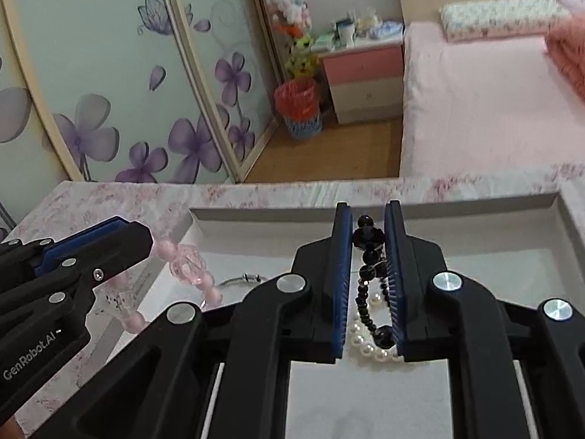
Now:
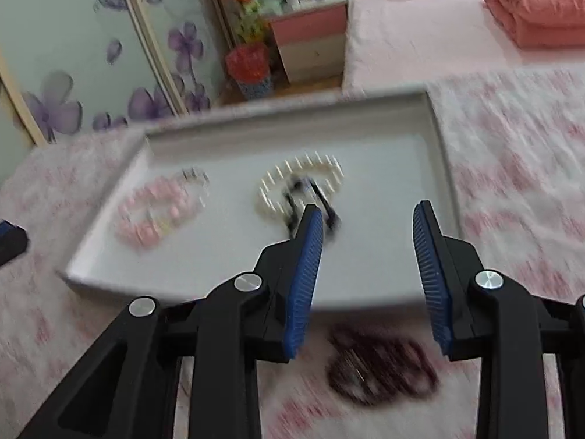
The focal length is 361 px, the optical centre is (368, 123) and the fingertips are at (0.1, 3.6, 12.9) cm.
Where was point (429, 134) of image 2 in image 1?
[562, 252]
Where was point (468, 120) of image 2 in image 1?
out of view
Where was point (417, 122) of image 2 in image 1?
[542, 231]
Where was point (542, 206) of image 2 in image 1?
out of view
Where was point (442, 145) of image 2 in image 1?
out of view
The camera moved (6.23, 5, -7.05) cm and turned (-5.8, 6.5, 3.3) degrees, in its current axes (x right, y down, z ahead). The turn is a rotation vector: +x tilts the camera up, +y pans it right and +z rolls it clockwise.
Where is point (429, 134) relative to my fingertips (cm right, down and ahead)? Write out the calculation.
In image 1: (562, 252)
Lens distortion: too large to triangulate
Depth ≈ 31.5 cm
Right of the camera = (x − centre x) × depth ÷ focal length = (429 − 368) × 31.5 ÷ 361 = 5.3 cm
Down from the camera = (y − centre y) × depth ÷ focal length = (134 − 123) × 31.5 ÷ 361 = 1.0 cm
From the fingertips = (right, down, depth) − fingertips = (5.3, 1.0, 31.5) − (0.1, 3.6, 12.9) = (5.2, -2.6, 18.6) cm
Between the fingers? no
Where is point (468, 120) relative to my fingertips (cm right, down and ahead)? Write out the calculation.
In image 1: out of view, so can't triangulate
Depth ≈ 33.3 cm
Right of the camera ≈ 9.5 cm
Down from the camera ≈ -0.3 cm
From the fingertips = (right, down, depth) − fingertips = (9.5, -0.3, 33.3) − (0.1, 3.6, 12.9) = (9.4, -3.9, 20.4) cm
Between the fingers? no
